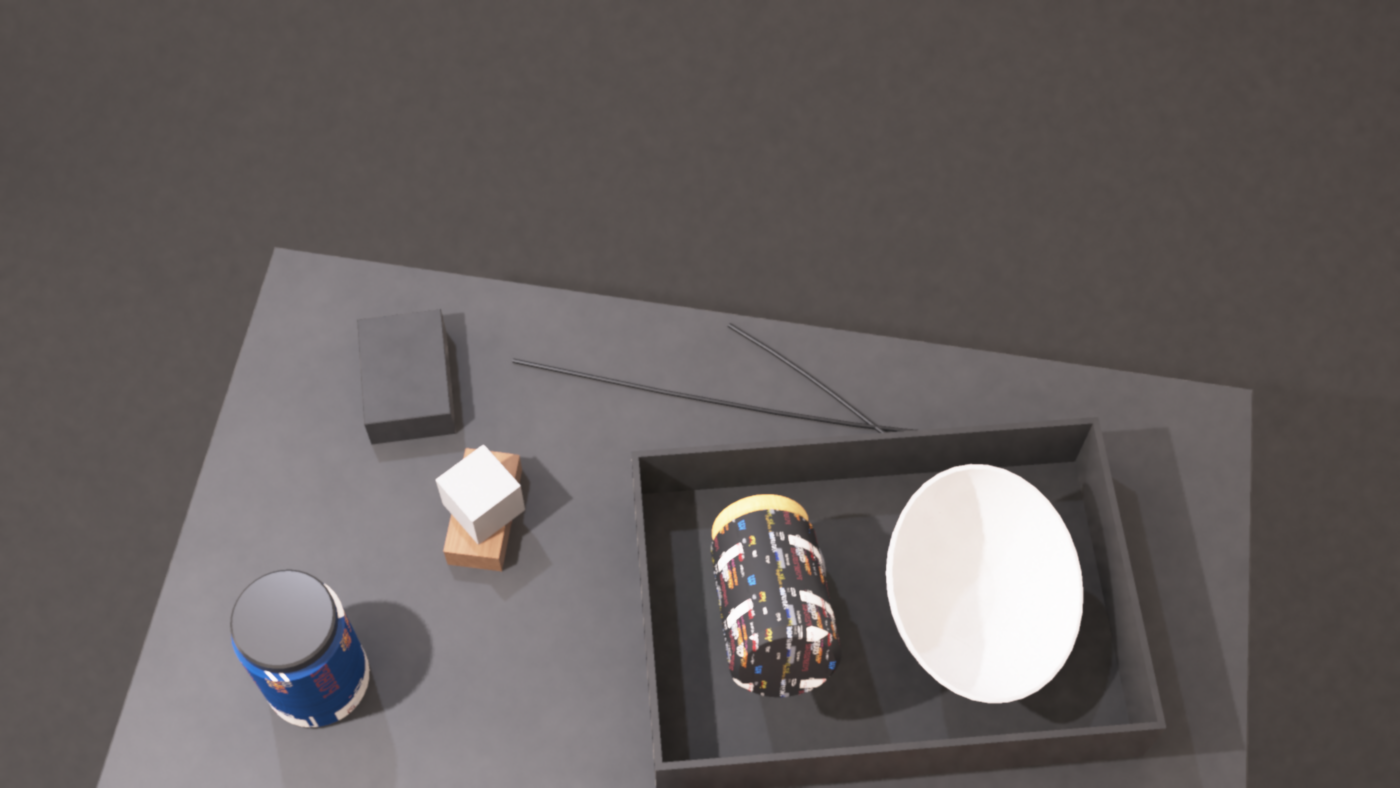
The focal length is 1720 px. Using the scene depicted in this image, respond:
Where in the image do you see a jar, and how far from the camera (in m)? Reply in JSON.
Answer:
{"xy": [773, 597], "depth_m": 1.244}

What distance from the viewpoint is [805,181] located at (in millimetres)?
2440

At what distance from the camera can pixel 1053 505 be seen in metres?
1.437

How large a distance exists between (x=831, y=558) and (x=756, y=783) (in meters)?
0.201

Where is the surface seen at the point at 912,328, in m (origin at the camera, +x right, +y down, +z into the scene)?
(0.288, -0.089, 2.329)

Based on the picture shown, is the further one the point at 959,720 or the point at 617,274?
the point at 617,274

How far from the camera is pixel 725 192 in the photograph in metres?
2.430

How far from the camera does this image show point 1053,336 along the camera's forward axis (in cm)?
232.5

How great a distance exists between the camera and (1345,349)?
91.35 inches

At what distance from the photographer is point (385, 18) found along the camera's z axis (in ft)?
8.431

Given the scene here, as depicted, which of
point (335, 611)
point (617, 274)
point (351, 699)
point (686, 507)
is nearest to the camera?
point (335, 611)

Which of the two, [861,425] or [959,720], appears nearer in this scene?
[959,720]

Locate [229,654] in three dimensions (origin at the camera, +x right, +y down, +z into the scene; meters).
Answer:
(-0.376, 0.208, 1.372)

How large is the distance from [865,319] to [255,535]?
1.111 m

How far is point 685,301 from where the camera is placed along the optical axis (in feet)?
7.695

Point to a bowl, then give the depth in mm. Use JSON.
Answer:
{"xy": [985, 583], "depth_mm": 1352}

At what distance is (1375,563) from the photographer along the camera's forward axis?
7.137ft

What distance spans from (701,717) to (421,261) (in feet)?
3.861

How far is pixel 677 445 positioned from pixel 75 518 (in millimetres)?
1067
